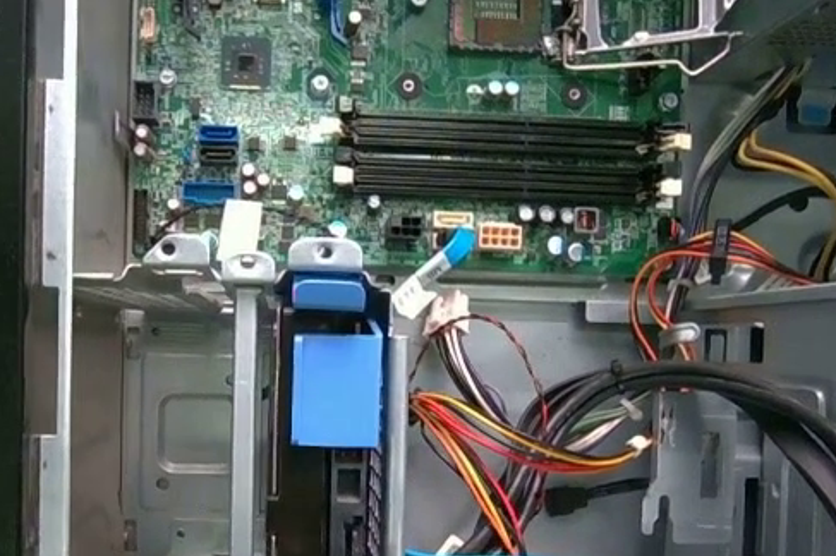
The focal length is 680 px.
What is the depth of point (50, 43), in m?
0.14
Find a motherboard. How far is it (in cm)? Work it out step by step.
Pixel: (371, 88)
Endpoints: (133, 92), (677, 110)
Size in the image = √((677 − 133)² + (110 − 92)²) = 544 px
True size ≈ 23.9 cm
Depth = focal length × true size ÷ size in the image = 680 × 23.9 ÷ 544 = 29.9 cm
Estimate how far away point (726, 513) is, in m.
0.26
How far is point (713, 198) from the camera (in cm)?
31.4
